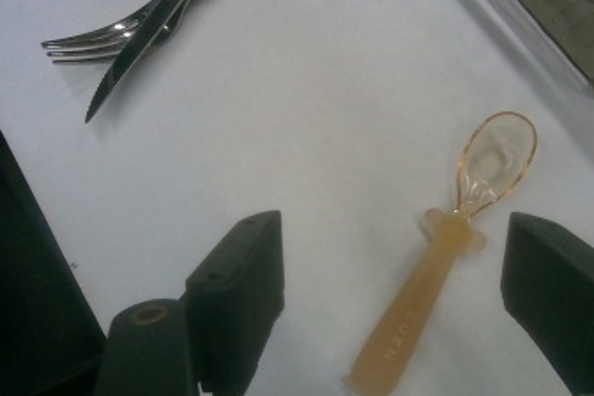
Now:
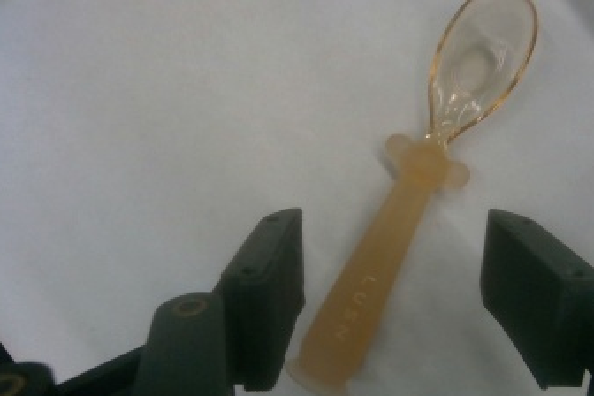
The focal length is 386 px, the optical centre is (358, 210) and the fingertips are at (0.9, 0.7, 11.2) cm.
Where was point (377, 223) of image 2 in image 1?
[416, 273]
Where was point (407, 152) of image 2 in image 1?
[440, 222]
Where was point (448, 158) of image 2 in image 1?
[470, 228]
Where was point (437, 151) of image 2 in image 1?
[463, 222]
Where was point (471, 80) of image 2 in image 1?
[488, 172]
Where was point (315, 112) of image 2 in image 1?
[372, 188]
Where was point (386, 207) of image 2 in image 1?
[423, 262]
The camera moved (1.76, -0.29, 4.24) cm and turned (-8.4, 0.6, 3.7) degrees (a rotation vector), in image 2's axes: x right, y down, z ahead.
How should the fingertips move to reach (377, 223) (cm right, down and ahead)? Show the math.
Match in image 1: (416, 273)
Lens distortion: small
With the camera's turn undone = (416, 273) rotated by (8.4, -0.6, -3.7) degrees = (413, 212)
Disparity in x = 413 − 377 = 36 px
Pixels from centre = 413 − 358 = 55 px
Depth = (focal length × move right − pixels from centre × move ahead) / disparity = (386 × 1.76 − 55 × 4.24) / 36 = (679.36 − 233.2) / 36 = 446.16 / 36 = 12.4 cm
Right of the camera = (x − centre x) × depth / focal length = (377 − 358) × 12.4 / 386 = 0.6 cm
Down from the camera = (y − centre y) × depth / focal length = (223 − 210) × 12.4 / 386 = 0.4 cm
Offset = (right, down, depth) − fingertips = (0.6, 0.4, 12.4) − (0.9, 0.7, 11.2) = (-0.3, -0.3, 1.2) cm
Between the fingers? maybe
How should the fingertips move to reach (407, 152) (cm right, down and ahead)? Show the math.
Match in image 1: (440, 222)
Lens distortion: small
With the camera's turn undone = (440, 222) rotated by (8.4, -0.6, -3.7) degrees = (435, 160)
Disparity in x = 435 − 407 = 28 px
Pixels from centre = 435 − 358 = 77 px
Depth = (focal length × move right − pixels from centre × move ahead) / disparity = (386 × 1.76 − 77 × 4.24) / 28 = (679.36 − 326.48) / 28 = 352.88 / 28 = 12.6 cm
Right of the camera = (x − centre x) × depth / focal length = (407 − 358) × 12.6 / 386 = 1.6 cm
Down from the camera = (y − centre y) × depth / focal length = (152 − 210) × 12.6 / 386 = -1.9 cm
Offset = (right, down, depth) − fingertips = (1.6, -1.9, 12.6) − (0.9, 0.7, 11.2) = (0.7, -2.6, 1.4) cm
Between the fingers? no
